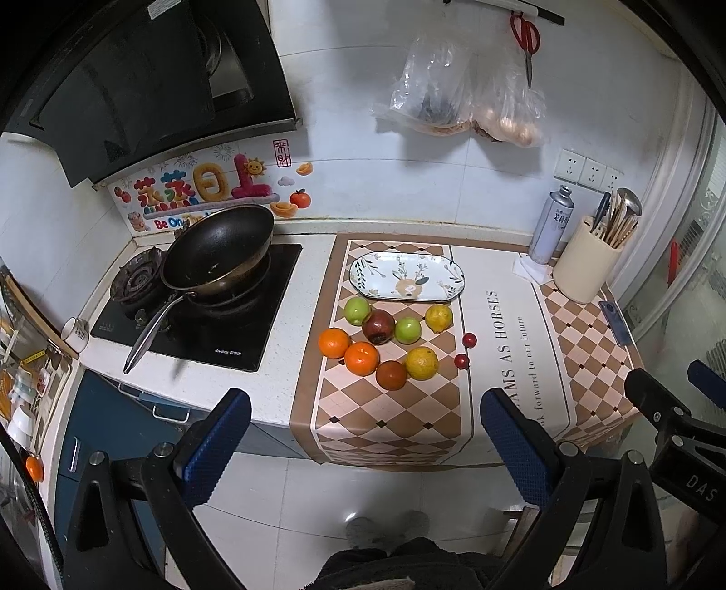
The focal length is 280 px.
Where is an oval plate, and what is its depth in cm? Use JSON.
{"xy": [379, 275], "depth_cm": 68.7}
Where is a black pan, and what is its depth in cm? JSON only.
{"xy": [213, 257], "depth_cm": 67.4}
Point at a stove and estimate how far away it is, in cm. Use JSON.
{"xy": [228, 332], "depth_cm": 59.3}
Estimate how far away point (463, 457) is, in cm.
54.2
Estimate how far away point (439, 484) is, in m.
1.013
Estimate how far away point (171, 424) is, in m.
0.567
